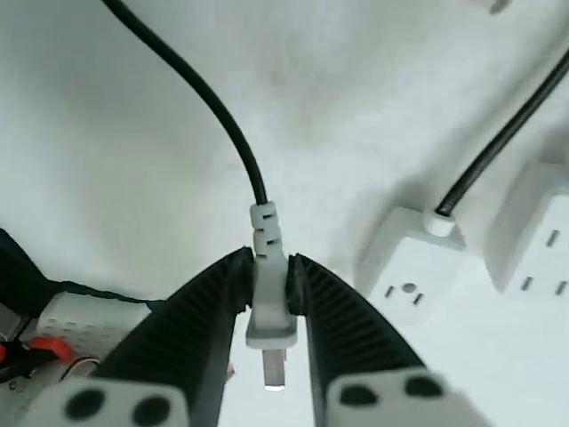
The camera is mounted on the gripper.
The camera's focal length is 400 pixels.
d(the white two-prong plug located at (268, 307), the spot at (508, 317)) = 12.5 cm.
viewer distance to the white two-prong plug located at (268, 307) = 12.3 cm.
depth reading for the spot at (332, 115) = 14.0 cm.
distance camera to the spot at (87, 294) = 22.0 cm.
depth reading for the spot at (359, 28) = 12.3 cm.
